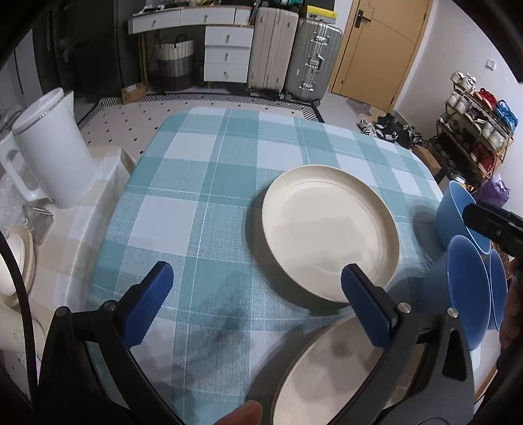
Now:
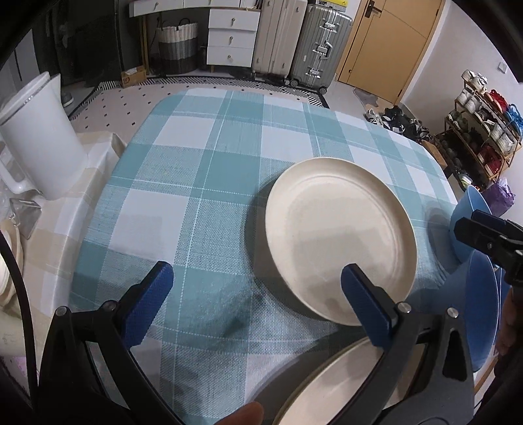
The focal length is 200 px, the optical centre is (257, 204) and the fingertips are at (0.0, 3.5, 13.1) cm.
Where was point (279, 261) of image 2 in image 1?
[276, 252]
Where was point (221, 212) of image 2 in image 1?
[225, 213]
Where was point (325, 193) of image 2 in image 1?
[315, 195]
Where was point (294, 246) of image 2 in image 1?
[288, 239]
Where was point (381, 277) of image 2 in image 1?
[368, 268]
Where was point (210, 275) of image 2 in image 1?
[217, 264]
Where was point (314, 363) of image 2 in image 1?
[308, 336]
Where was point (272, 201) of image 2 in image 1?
[267, 203]
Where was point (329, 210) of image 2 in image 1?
[318, 209]
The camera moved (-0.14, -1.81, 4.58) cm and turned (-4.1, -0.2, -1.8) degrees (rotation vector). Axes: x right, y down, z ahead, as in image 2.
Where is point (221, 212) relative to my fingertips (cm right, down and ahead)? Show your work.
In image 1: (225, 213)
Lens distortion: small
Without the rotation = (225, 213) rotated by (4.1, 0.2, 1.8) degrees = (226, 198)
Disparity in y = 198 - 212 = -14 px
Pixels from centre = 198 - 204 = -6 px
Depth = (focal length * move down - pixels from centre * move ahead) / disparity = (200 * (-1.81) - (-6) * 4.58) / (-14) = (-362 - (-27.48)) / (-14) = -334.52 / (-14) = 23.9 cm
Right of the camera = (x - centre x) * depth / focal length = (221 - 257) * 23.9 / 200 = -4.3 cm
Down from the camera = (y - centre y) * depth / focal length = (212 - 204) * 23.9 / 200 = 1.0 cm
From the fingertips = (right, down, depth) - fingertips = (-4.3, 1.0, 23.9) - (0.0, 3.5, 13.1) = (-4.3, -2.5, 10.8) cm
Between the fingers? no
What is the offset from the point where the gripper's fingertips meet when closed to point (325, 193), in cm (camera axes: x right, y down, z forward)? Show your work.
In image 1: (315, 195)
Lens distortion: too large to triangulate
Estimated depth: about 25.9 cm
Right of the camera: about 9.3 cm
Down from the camera: about -1.5 cm
From the fingertips = (right, down, depth) - fingertips = (9.3, -1.5, 25.9) - (0.0, 3.5, 13.1) = (9.3, -5.0, 12.8) cm
Between the fingers? no
